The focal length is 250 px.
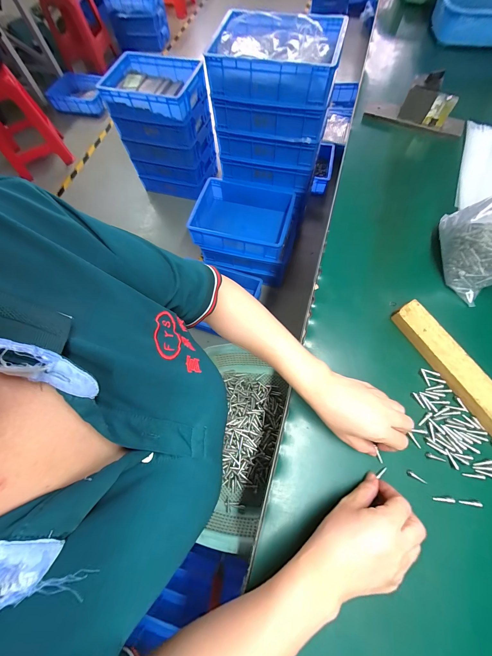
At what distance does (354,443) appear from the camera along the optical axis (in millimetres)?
314

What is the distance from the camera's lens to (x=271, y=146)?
3.147 ft

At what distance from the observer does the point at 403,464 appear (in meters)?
0.328

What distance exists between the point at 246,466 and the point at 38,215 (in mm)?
440

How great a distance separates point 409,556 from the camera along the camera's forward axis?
254 mm

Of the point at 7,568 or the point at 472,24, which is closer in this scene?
the point at 7,568

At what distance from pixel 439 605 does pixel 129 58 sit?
1.897 m

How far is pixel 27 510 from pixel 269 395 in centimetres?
39.2

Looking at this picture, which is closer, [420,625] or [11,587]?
[11,587]

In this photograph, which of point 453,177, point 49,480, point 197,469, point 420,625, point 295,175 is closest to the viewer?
point 49,480

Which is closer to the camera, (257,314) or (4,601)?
(4,601)

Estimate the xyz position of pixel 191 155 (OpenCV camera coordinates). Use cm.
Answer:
(-26.8, -84.8, 124.4)

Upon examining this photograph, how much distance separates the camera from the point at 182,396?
0.232m

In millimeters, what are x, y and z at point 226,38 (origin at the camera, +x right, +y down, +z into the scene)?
(-65, -947, 826)

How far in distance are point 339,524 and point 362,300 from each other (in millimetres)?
317

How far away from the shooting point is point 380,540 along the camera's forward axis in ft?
0.813

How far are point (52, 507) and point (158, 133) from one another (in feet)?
4.882

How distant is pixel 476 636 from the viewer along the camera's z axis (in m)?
0.275

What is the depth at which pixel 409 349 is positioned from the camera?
38.7cm

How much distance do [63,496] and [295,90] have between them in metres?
1.091

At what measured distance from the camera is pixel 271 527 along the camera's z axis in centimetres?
30.6

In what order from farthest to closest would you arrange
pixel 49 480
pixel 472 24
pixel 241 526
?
pixel 472 24 > pixel 241 526 > pixel 49 480

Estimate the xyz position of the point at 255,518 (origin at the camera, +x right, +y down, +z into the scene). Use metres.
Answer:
(0.015, 0.315, 0.417)
